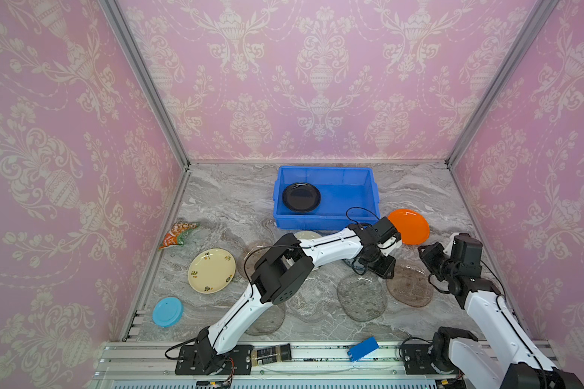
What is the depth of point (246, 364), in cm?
74.8
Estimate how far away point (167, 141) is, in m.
1.140
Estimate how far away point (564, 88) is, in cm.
73.9
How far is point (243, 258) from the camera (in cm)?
94.0
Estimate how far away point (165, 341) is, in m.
0.794
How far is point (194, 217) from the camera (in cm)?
106.2
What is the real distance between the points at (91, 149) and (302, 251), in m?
0.628
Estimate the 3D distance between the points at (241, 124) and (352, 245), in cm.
71.2
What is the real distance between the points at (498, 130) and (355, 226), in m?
0.679
